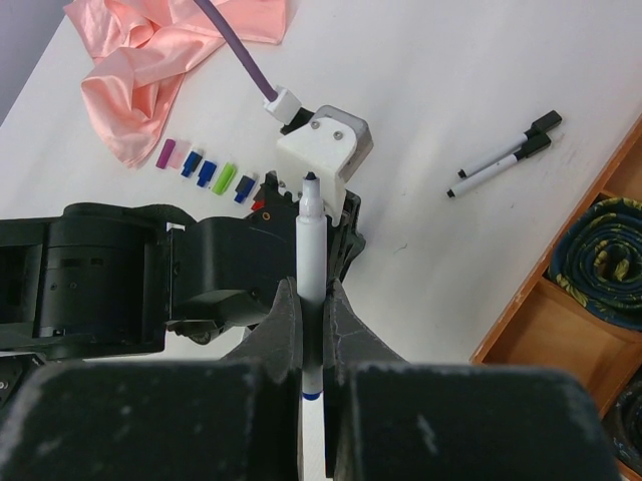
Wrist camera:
**I need to know which is nearer the camera, the spot at pixel x=163, y=40 or the spot at pixel x=512, y=411.**
The spot at pixel x=512, y=411

**Which sits in front relative to the camera, the spot at pixel x=476, y=290 or the spot at pixel x=265, y=170?**
The spot at pixel x=476, y=290

**Of the two, the spot at pixel x=14, y=189 and the spot at pixel x=302, y=309, which one is farther back?**
The spot at pixel x=14, y=189

